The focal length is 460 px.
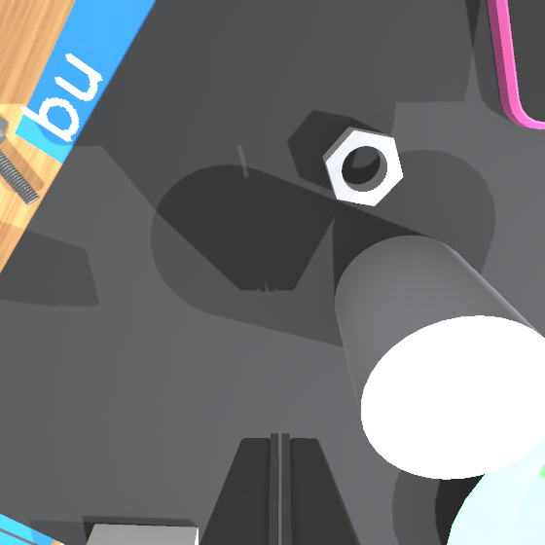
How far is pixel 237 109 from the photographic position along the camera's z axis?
13.0 cm

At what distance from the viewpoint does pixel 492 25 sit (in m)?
0.12

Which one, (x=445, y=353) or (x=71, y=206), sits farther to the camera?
(x=71, y=206)

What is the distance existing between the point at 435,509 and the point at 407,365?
127 mm

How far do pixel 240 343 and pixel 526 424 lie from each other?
3.53 inches

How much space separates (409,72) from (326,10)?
2.8 centimetres

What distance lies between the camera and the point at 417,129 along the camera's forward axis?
0.13 m

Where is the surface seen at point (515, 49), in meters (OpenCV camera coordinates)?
(0.062, -0.057, 0.116)

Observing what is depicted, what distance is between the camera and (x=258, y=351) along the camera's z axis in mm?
162

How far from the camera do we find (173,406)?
0.565 ft

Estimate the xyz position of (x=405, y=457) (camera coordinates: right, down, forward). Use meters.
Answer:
(0.032, 0.045, 0.111)

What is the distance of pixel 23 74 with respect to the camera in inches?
5.04

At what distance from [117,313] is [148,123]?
0.07 meters

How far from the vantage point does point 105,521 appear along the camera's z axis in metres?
0.20

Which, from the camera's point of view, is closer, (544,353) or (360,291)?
(544,353)

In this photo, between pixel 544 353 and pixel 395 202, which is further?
pixel 395 202

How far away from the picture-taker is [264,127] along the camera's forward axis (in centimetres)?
13.2
